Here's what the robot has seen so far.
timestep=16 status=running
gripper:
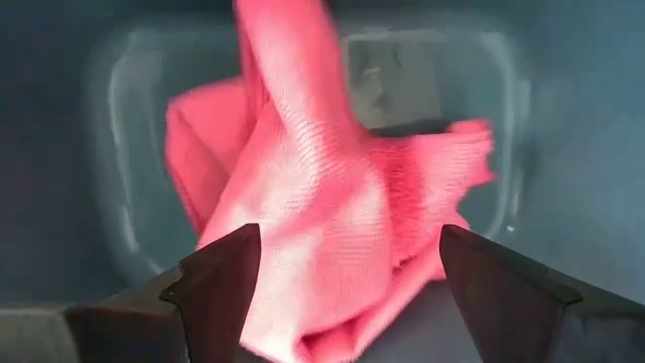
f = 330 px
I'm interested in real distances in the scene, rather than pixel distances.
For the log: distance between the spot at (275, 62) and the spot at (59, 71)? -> around 10.4 cm
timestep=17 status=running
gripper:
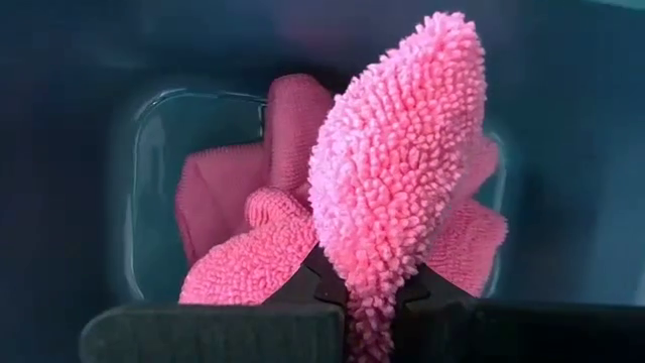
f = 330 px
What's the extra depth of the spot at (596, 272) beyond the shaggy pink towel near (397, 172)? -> around 7.7 cm
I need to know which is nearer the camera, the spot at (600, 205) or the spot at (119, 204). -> the spot at (600, 205)
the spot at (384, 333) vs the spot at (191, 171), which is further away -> the spot at (191, 171)
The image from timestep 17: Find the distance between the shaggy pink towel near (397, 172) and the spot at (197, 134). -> around 14.5 cm
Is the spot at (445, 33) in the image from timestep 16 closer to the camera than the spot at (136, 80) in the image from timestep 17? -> no
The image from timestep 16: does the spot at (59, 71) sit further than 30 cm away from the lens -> no
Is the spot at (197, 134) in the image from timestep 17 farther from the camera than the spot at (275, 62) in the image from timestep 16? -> yes
